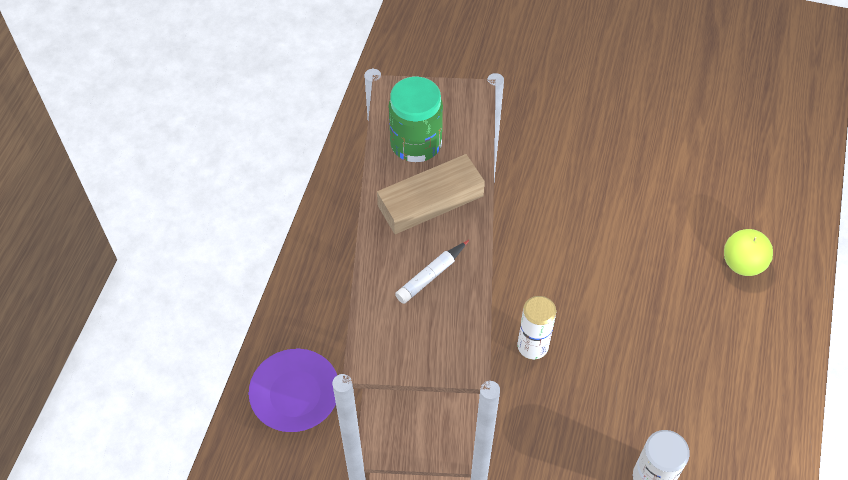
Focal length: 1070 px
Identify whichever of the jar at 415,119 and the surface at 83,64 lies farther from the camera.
the surface at 83,64
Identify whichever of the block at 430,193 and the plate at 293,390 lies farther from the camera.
the plate
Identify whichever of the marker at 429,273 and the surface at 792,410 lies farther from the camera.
the surface at 792,410
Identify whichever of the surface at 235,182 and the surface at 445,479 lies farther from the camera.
the surface at 235,182
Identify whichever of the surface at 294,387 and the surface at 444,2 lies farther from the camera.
the surface at 444,2
